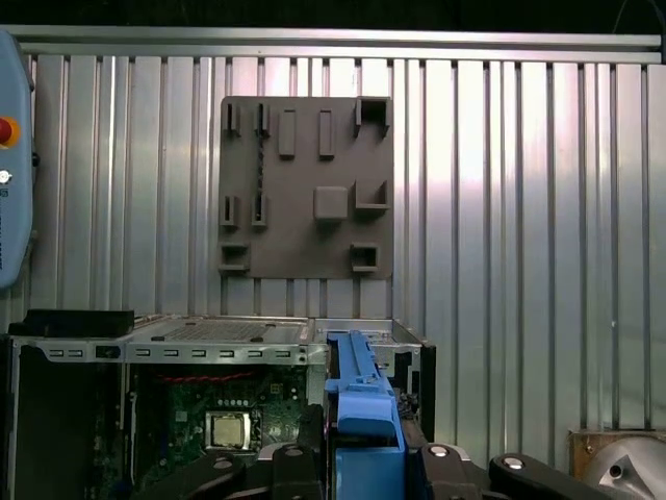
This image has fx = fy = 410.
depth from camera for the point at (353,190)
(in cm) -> 49.1
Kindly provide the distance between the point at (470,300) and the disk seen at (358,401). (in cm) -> 40.3
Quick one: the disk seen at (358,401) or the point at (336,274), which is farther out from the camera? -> point at (336,274)
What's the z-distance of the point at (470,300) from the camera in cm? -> 49.7
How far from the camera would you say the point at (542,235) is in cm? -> 50.1
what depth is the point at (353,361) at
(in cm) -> 18.9
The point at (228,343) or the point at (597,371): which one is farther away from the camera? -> point at (597,371)
